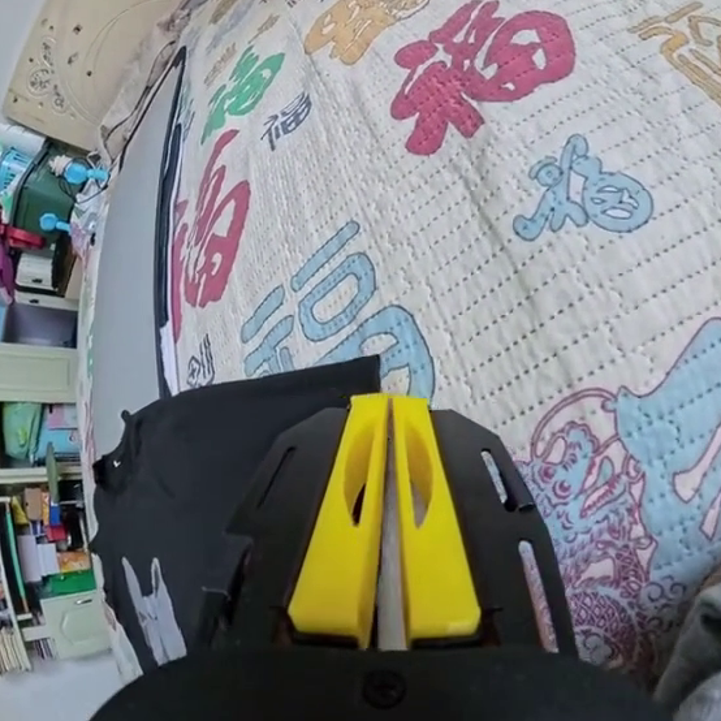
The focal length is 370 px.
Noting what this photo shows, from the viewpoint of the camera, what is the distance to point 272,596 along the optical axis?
0.191 feet

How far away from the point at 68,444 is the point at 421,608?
3275mm

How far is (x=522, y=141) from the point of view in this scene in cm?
17.3

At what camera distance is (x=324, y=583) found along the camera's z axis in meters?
0.06

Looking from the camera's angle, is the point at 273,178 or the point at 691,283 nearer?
the point at 691,283

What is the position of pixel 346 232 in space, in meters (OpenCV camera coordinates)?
(-0.010, -0.090, 0.252)

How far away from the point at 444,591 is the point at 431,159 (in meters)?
0.23

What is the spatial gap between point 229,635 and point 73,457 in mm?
3221

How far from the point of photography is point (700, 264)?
11.3cm

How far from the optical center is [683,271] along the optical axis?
0.12 m

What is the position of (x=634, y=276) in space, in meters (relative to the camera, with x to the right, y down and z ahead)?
(0.116, -0.040, 0.130)

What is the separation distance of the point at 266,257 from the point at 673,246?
289mm

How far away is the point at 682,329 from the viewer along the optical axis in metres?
0.12

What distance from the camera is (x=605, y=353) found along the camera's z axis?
0.13 metres

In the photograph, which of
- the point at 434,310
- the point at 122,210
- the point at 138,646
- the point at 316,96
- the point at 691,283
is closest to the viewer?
the point at 691,283

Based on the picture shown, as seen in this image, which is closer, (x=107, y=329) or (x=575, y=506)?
(x=575, y=506)

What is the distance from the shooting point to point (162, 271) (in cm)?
46.4

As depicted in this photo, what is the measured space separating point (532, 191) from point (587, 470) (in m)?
0.14

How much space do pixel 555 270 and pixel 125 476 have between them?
61.9cm

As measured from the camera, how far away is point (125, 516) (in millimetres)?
507

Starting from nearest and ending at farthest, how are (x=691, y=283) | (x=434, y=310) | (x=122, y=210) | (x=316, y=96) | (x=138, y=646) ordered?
1. (x=691, y=283)
2. (x=434, y=310)
3. (x=316, y=96)
4. (x=138, y=646)
5. (x=122, y=210)

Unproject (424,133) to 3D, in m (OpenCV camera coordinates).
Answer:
(0.039, -0.152, 0.219)

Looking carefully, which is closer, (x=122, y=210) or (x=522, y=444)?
(x=522, y=444)
